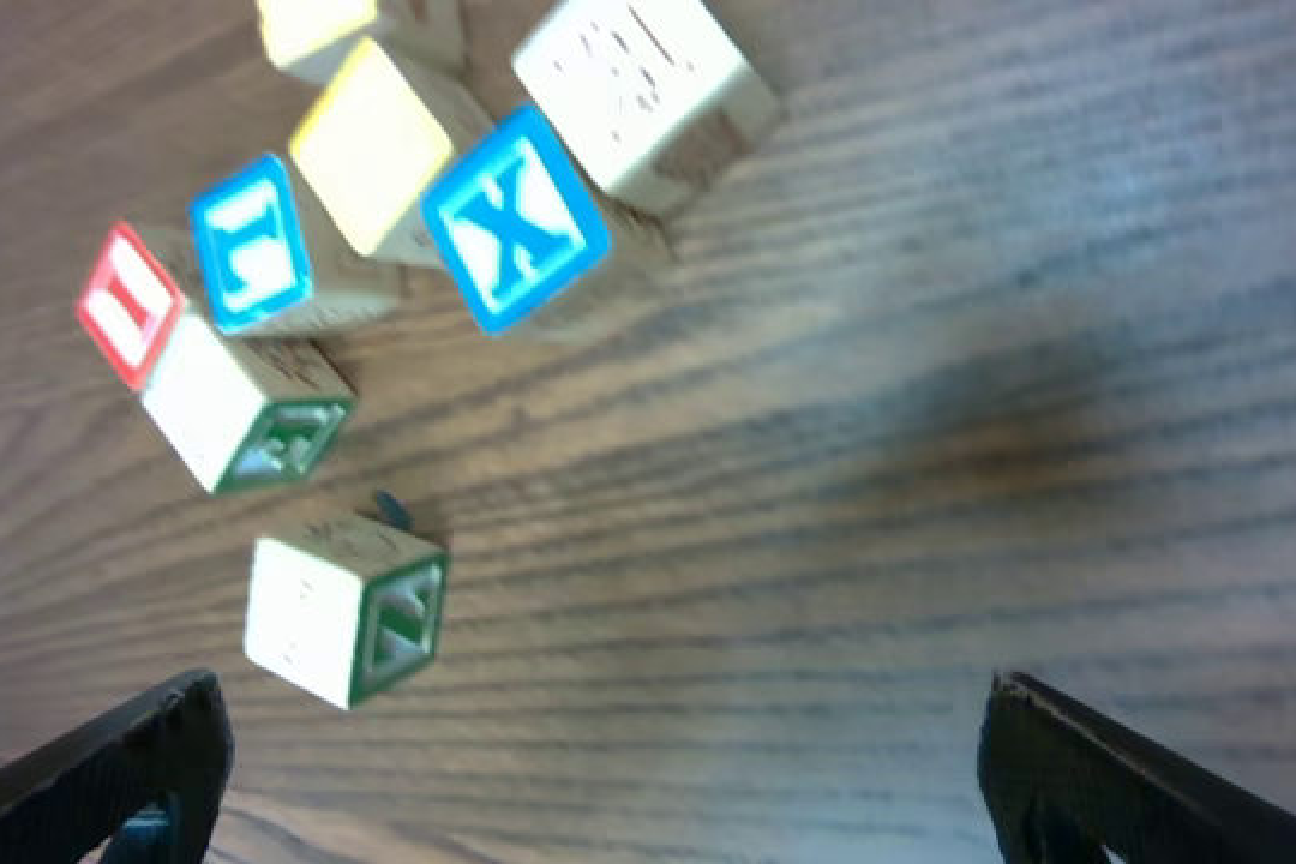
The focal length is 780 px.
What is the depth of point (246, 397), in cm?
17.0
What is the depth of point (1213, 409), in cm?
12.0
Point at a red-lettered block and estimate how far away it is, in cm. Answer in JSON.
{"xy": [135, 301], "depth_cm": 18.3}
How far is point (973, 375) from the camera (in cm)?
13.4
